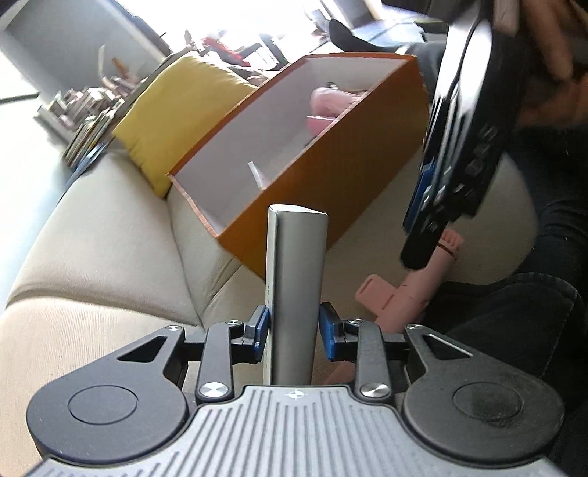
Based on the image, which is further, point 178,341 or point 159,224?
point 159,224

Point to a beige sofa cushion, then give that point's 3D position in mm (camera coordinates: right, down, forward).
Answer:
(103, 250), at (-351, 3, 395)

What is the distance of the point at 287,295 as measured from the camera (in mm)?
131

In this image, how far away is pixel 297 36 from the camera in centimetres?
267.4

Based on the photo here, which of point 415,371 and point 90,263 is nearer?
point 415,371

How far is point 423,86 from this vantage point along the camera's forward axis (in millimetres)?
270

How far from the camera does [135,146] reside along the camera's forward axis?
80.4 centimetres

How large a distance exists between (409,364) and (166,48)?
2578mm

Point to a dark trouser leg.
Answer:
(514, 323)

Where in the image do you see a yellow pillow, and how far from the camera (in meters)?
(176,110), 0.750 meters

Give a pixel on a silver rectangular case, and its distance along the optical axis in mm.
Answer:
(295,294), 131 mm

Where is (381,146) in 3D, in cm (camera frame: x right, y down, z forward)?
(9.0, -11.3, 28.0)

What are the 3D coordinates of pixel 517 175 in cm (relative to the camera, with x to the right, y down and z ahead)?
(23.6, -7.9, 22.0)

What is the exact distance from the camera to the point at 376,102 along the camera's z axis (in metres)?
0.246

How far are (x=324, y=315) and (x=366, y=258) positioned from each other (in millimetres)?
161

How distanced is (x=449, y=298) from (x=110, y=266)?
47.5cm

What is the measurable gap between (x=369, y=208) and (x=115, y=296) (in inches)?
14.83

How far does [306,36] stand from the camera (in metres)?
2.599

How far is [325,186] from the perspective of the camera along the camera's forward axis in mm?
266

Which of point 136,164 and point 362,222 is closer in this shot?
point 362,222

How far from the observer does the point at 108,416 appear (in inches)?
1.69

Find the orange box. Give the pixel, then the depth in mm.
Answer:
[352,176], 279 mm
